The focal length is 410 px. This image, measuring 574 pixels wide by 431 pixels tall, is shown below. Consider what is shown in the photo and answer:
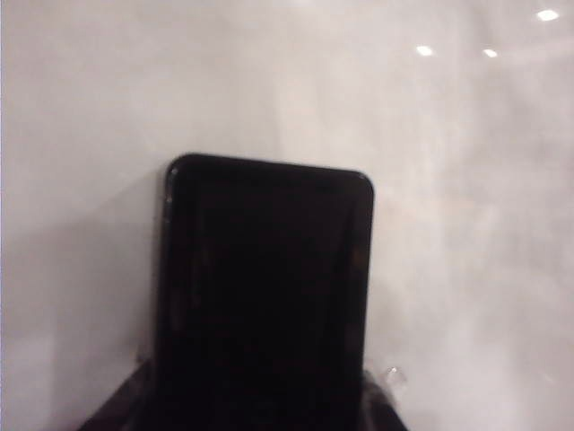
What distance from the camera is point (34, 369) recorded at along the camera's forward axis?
9.3 cm

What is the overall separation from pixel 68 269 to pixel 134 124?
38mm

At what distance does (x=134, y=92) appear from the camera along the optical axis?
99 mm

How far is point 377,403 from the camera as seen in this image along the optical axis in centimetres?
8.5

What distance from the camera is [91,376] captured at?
0.100 m

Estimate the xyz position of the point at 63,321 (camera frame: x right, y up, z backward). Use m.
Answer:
(-0.054, -0.024, -0.096)

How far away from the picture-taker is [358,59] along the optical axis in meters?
0.135

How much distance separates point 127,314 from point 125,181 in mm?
33

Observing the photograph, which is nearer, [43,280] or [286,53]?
[43,280]

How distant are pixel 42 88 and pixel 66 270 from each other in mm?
41

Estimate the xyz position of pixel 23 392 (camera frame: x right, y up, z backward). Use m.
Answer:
(-0.062, -0.040, -0.092)

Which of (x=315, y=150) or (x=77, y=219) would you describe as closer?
(x=77, y=219)

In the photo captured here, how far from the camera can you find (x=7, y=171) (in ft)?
0.283

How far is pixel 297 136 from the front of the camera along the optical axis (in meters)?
0.126

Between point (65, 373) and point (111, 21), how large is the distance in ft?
0.272

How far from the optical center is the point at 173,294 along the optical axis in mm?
94

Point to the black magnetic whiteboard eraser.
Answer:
[266,287]

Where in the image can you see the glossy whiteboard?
[466,180]
